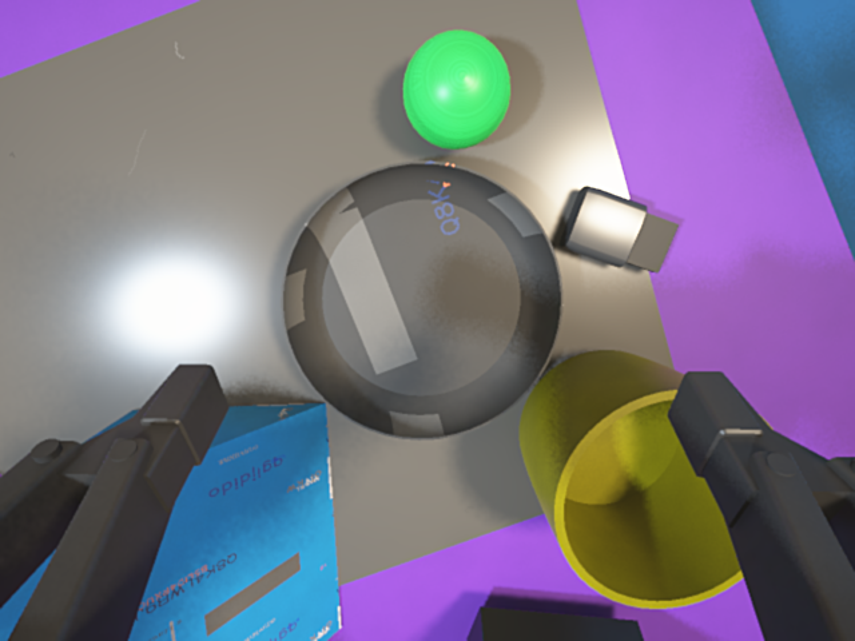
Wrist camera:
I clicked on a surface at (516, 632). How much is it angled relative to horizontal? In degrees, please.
68

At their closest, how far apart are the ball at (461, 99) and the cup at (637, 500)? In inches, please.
4.3

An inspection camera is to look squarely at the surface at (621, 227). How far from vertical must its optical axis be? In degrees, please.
0

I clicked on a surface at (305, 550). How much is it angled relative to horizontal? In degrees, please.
50

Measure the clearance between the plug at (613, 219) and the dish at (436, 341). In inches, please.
0.5

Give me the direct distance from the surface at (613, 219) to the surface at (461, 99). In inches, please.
3.5

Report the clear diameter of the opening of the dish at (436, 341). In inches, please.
4.7

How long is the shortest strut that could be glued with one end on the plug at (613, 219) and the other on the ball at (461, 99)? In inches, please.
1.9

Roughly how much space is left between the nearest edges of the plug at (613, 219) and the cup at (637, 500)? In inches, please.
1.6

